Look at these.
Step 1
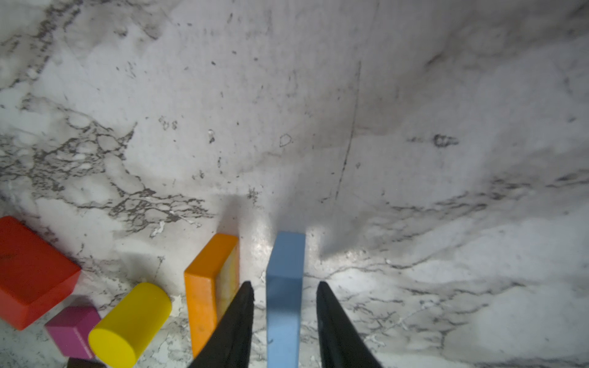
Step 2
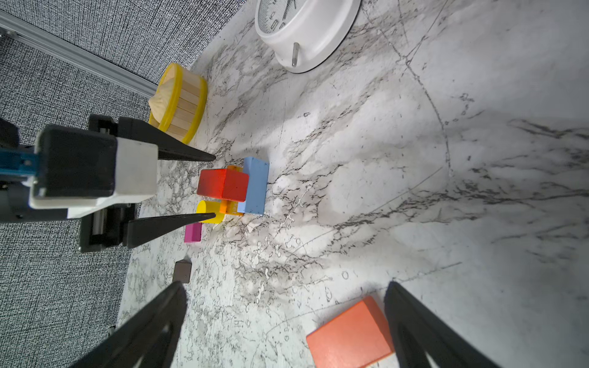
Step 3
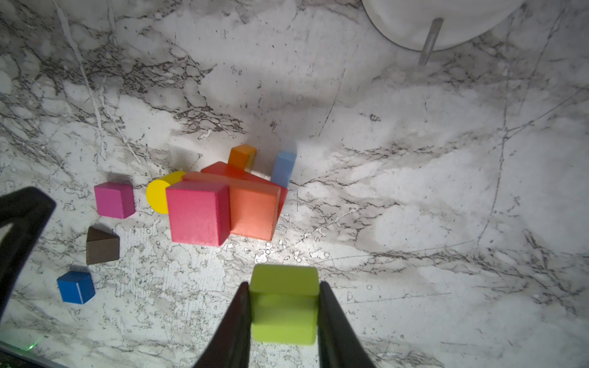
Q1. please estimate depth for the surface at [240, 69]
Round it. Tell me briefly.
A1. 17 cm or so.

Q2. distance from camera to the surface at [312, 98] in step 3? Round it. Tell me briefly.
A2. Approximately 17 cm.

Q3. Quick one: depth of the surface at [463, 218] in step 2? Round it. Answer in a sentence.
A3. It's 12 cm away.

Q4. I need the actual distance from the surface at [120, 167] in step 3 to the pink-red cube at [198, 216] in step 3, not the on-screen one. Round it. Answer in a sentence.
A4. The distance is about 16 cm.

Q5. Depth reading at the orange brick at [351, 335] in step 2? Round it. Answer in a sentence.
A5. I'd estimate 14 cm.

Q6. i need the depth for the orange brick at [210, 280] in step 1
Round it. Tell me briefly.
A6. Roughly 9 cm.

